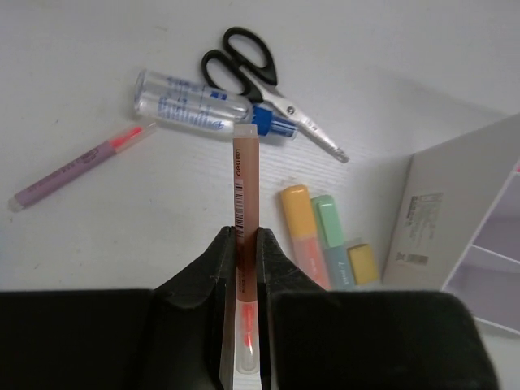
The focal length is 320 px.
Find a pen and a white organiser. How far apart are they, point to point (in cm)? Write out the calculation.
Pen: at (35, 192), depth ≈ 22.9 cm
White organiser: at (456, 241), depth ≈ 23.7 cm
Gap in the image plane ≈ 31.3 cm
Depth gap = 23.7 - 22.9 = 0.8 cm
Straight-line distance = √(gap in the image plane² + depth gap²) = √(31.3² + 0.8²) = 31.3 cm
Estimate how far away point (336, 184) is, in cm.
29.6
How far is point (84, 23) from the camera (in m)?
0.254
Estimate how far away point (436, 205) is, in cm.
26.7
